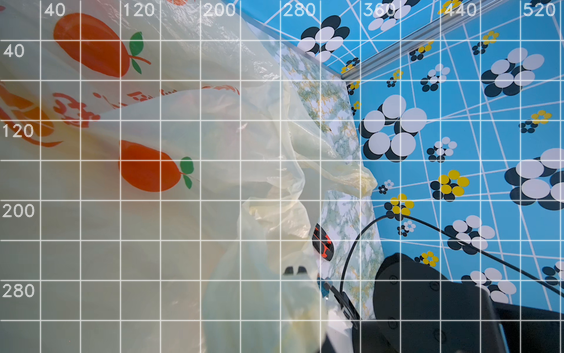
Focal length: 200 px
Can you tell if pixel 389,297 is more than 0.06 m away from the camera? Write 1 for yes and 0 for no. 1
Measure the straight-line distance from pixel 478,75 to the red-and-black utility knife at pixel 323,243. 0.615 m
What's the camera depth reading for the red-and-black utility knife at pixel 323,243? 0.414 m
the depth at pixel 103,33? 0.172 m
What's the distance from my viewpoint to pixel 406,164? 0.680 m
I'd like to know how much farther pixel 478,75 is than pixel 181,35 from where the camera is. 0.356 m
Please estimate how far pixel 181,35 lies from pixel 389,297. 0.285 m
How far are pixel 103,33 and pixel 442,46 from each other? 0.785 m
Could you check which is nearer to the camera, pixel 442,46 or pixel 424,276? pixel 424,276
